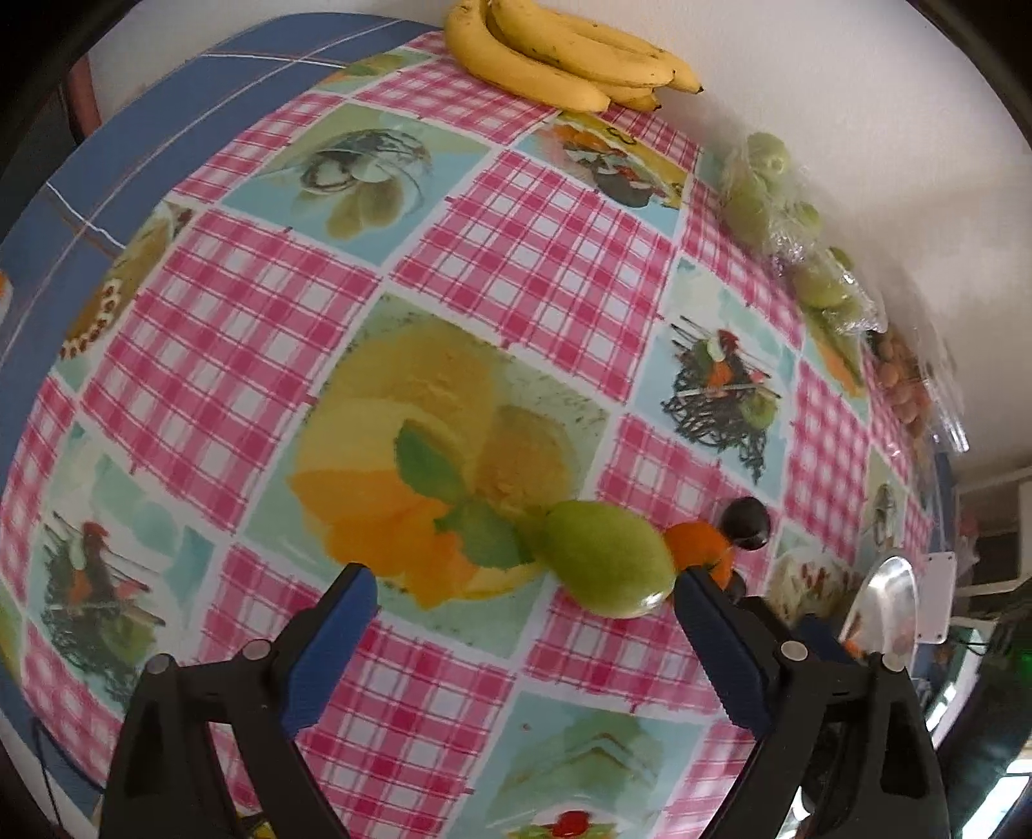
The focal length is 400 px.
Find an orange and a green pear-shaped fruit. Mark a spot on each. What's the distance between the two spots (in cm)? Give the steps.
Orange: pixel (696, 543), depth ≈ 14.3 cm
Green pear-shaped fruit: pixel (614, 563), depth ≈ 12.4 cm
Offset across the image ≈ 3.8 cm
Depth offset = 14.3 - 12.4 = 1.9 cm
Straight-line distance = √(offset across the image² + depth offset²) = √(3.8² + 1.9²) = 4.2 cm
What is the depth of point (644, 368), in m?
0.182
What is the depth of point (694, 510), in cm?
17.6
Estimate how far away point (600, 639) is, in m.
0.150
